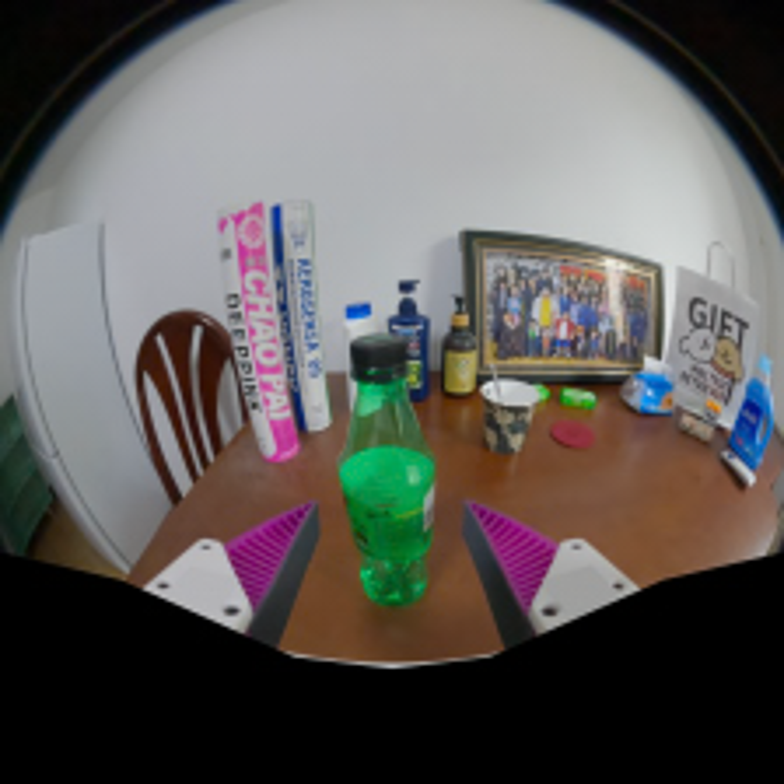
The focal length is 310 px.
From this camera angle, which side of the green bottle at pixel [386, 467] should you avoid searching to find the cup: right or left?
Answer:
left
From the camera's view, the cup is not on which side of the green bottle at pixel [386, 467]: left or right?
Answer:
left
If a radar at the camera scanned the scene, which of the cup or the green bottle at pixel [386, 467] would give the shorter echo delay?
Answer:
the green bottle
